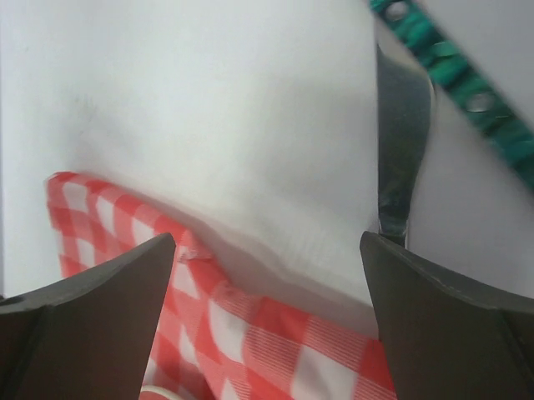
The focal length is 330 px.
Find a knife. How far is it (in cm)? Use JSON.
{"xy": [402, 125], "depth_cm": 13.3}
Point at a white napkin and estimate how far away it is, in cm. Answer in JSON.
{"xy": [251, 150], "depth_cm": 18.7}
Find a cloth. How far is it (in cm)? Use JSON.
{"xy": [275, 351], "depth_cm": 17.2}
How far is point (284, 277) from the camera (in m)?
0.182
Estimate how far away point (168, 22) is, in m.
0.219
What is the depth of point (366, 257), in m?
0.142
